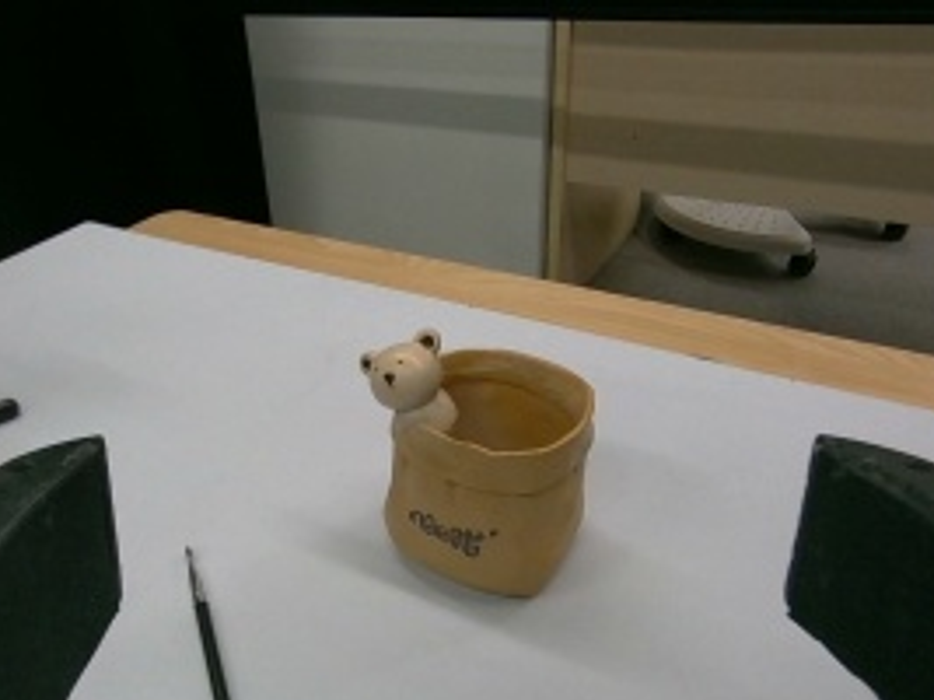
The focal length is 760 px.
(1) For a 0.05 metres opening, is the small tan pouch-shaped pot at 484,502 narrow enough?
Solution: No.
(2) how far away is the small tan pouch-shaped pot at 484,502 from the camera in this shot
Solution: 281 millimetres.
